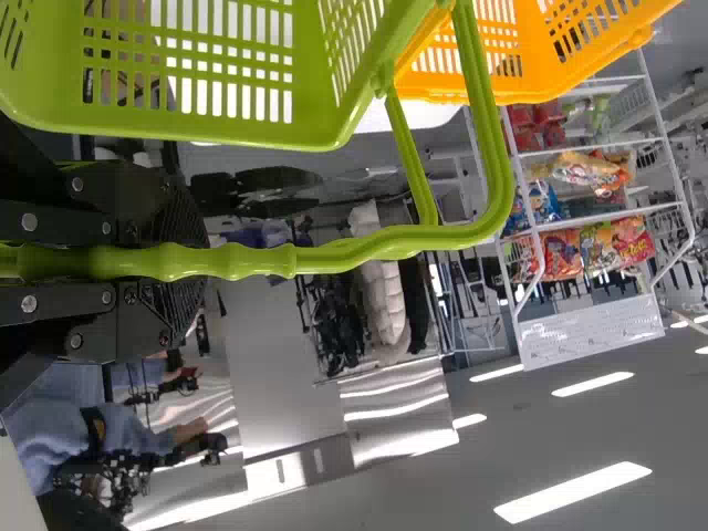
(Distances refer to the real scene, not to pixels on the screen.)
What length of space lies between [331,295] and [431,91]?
2935 mm

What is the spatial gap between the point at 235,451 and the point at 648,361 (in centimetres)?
622.4

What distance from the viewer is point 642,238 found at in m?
1.872

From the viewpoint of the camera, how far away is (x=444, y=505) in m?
3.479

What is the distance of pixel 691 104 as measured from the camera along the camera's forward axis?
129.72 inches

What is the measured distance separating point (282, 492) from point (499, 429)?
8.703ft

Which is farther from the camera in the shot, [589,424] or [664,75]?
[589,424]

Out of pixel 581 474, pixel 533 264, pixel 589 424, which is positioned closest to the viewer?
pixel 533 264

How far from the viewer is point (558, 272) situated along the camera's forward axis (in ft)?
5.899

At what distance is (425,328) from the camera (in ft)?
11.541

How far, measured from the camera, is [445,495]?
3650mm

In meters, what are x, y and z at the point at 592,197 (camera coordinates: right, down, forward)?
(1.105, -0.295, 1.994)

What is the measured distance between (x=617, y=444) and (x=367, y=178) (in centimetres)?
334.1

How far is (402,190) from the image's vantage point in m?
4.027

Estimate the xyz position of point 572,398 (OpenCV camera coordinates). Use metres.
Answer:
(2.860, 1.795, 5.626)

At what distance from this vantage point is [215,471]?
359.4 cm

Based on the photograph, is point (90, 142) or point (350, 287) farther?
point (350, 287)
